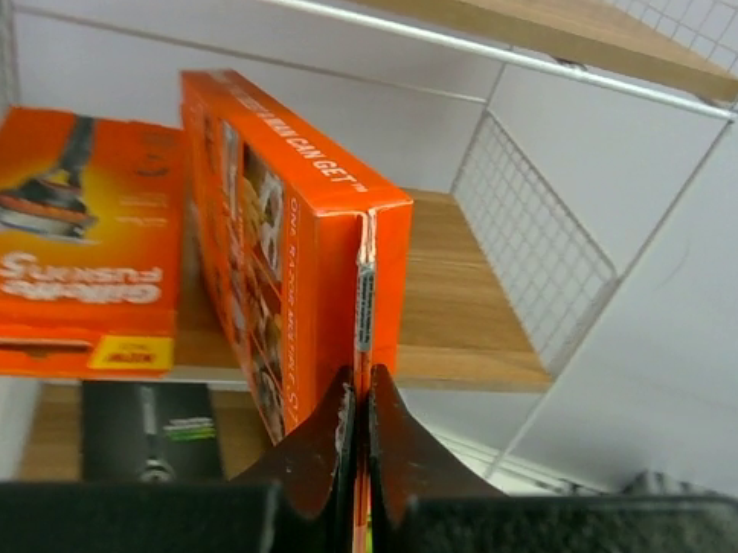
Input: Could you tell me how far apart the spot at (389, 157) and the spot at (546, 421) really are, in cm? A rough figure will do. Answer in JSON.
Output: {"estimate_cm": 34}
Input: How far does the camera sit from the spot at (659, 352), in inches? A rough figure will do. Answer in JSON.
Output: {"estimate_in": 22}
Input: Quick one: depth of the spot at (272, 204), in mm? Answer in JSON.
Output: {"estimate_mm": 152}
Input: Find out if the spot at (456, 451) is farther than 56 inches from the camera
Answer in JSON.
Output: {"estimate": false}
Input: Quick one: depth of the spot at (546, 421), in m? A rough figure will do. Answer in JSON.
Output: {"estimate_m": 0.62}
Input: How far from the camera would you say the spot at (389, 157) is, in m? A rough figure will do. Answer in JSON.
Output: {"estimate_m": 0.47}
